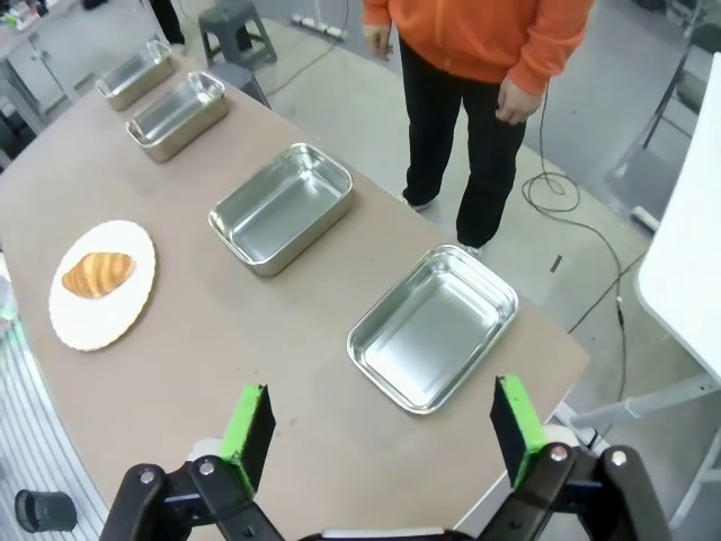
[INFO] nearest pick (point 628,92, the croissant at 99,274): the croissant at 99,274
